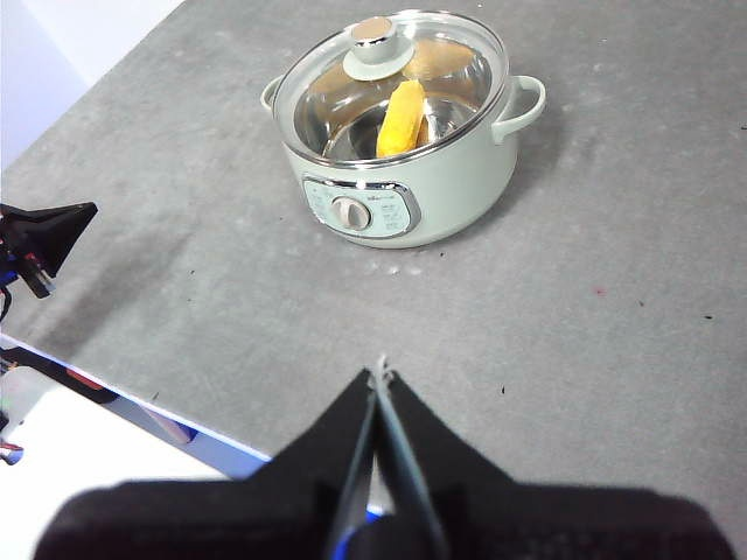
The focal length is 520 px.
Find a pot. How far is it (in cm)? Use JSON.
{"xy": [402, 175], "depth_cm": 46.6}
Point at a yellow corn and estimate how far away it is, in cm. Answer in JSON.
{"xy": [402, 119], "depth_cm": 51.1}
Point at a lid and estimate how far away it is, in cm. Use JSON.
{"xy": [397, 83], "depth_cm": 54.9}
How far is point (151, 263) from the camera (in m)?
0.65
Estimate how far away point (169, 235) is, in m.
0.67
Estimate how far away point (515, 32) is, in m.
0.75
